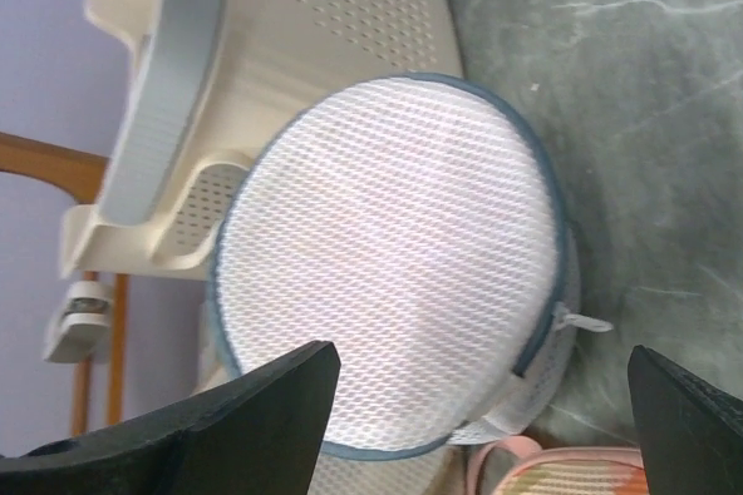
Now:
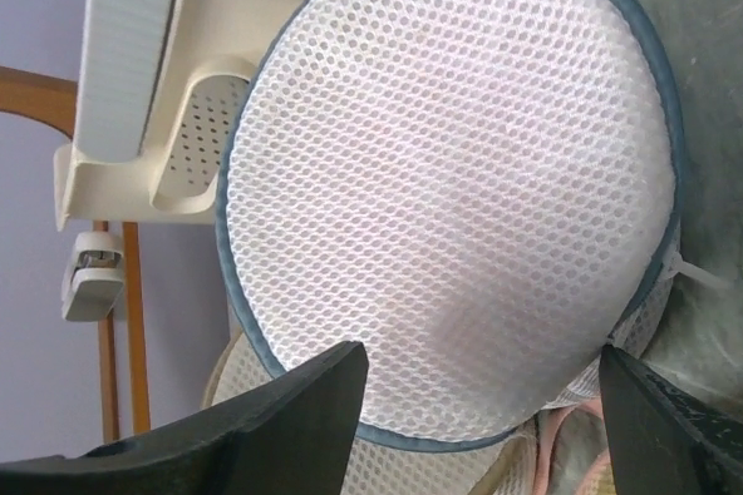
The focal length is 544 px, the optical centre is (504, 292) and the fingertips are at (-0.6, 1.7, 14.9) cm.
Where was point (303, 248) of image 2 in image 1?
[280, 302]
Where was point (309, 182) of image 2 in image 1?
[289, 251]
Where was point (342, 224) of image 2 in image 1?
[313, 284]
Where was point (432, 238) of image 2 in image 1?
[385, 296]
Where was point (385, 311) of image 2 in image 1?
[345, 351]
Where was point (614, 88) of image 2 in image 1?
[519, 191]
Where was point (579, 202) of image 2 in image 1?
[493, 269]
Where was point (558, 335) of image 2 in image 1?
[473, 365]
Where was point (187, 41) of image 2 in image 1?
[200, 137]
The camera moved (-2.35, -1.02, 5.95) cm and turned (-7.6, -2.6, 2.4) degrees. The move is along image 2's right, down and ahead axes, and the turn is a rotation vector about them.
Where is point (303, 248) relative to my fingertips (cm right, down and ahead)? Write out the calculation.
Same point in image 1: (280, 302)
Lens distortion: small
Without the rotation = (280, 302) rotated by (7.6, 2.6, -2.4) degrees = (306, 239)
Disparity in y = 239 - 248 = -9 px, too small to triangulate
Depth ≈ 18.4 cm
Right of the camera = (x - centre x) × depth / focal length = (303 - 504) × 18.4 / 544 = -6.8 cm
Down from the camera = (y - centre y) × depth / focal length = (248 - 292) × 18.4 / 544 = -1.5 cm
From the fingertips = (right, down, depth) - fingertips = (-6.8, -1.5, 18.4) - (-0.6, 1.7, 14.9) = (-6.2, -3.2, 3.5) cm
If I closed now, would that point be between the fingertips? no
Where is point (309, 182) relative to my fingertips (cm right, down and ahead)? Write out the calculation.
Same point in image 1: (289, 251)
Lens distortion: small
Without the rotation = (289, 251) rotated by (7.6, 2.6, -2.4) degrees = (311, 187)
Disparity in y = 187 - 182 = 5 px, too small to triangulate
Depth ≈ 18.7 cm
Right of the camera = (x - centre x) × depth / focal length = (309 - 504) × 18.7 / 544 = -6.7 cm
Down from the camera = (y - centre y) × depth / focal length = (182 - 292) × 18.7 / 544 = -3.8 cm
From the fingertips = (right, down, depth) - fingertips = (-6.7, -3.8, 18.7) - (-0.6, 1.7, 14.9) = (-6.1, -5.5, 3.8) cm
If I closed now, would that point be between the fingertips? no
